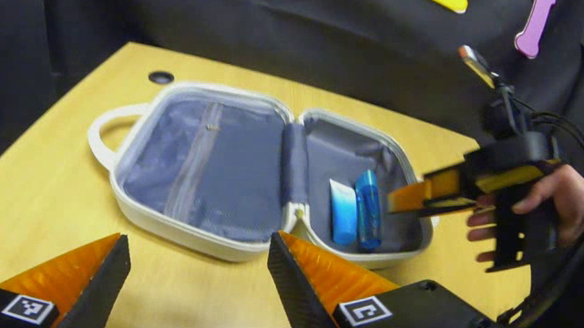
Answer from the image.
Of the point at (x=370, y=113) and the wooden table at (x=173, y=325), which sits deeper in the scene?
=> The point at (x=370, y=113)
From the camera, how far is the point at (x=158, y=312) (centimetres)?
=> 22.9 cm
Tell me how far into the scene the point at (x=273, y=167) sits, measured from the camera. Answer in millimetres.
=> 381 mm
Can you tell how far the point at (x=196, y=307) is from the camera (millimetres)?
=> 251 mm
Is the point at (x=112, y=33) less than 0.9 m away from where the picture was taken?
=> Yes
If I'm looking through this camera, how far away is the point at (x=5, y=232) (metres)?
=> 0.186 m
